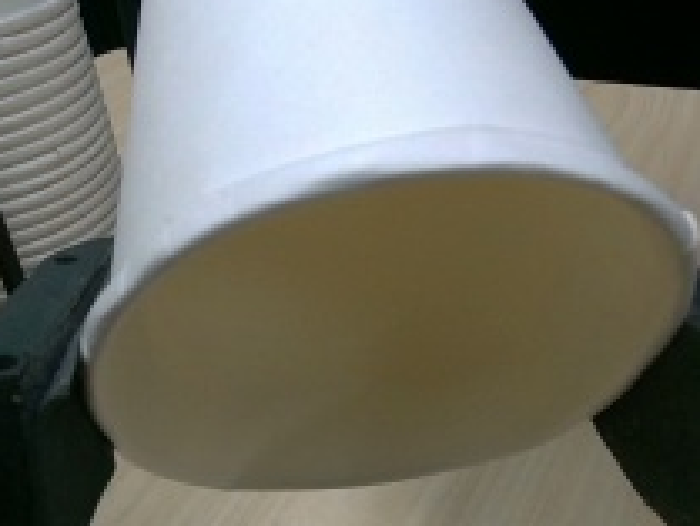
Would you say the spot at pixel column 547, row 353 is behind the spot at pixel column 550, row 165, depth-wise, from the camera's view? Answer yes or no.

yes

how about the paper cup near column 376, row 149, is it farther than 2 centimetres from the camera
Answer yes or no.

yes

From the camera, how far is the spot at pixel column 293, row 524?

Its depth is about 18.2 centimetres.

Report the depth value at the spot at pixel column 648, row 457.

8.1 centimetres or so.

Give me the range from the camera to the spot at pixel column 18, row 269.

20.0 centimetres from the camera.

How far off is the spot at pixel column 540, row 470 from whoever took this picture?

That's 19.2 centimetres.

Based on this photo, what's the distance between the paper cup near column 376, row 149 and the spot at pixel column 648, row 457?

Looks like 5.1 centimetres.

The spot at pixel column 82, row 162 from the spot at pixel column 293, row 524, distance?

It's about 12.2 centimetres.

